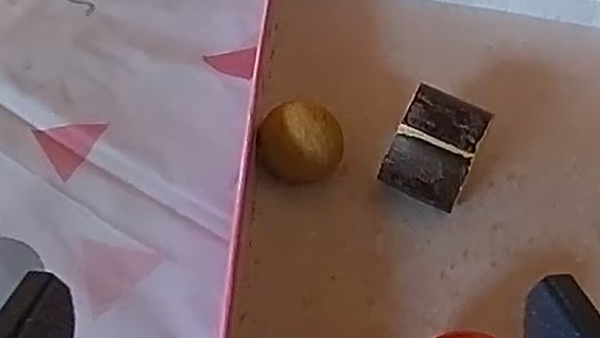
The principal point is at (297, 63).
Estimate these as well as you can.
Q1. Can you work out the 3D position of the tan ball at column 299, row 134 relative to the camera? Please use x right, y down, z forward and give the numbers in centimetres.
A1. (0.1, 1.2, 20.3)

